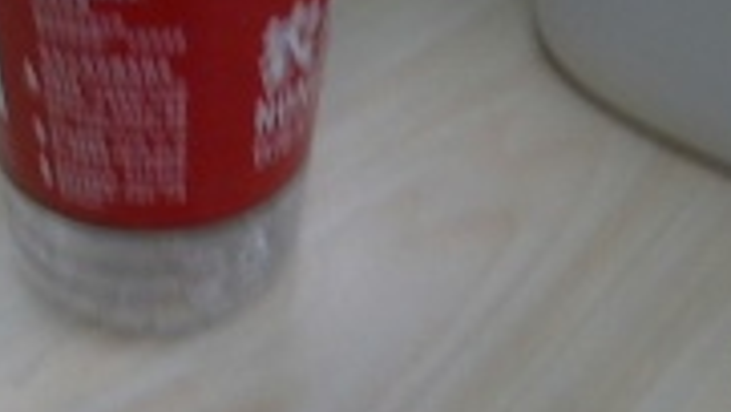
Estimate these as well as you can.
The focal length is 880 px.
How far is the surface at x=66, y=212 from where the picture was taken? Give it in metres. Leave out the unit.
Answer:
0.152
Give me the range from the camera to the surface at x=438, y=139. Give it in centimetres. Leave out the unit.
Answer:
23.5
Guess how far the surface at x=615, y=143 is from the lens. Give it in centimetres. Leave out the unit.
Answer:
24.1
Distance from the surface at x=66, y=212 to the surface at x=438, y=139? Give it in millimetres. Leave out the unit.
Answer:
111
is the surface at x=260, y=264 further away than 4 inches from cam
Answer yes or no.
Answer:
Yes.
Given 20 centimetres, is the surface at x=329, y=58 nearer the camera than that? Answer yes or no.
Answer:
No.
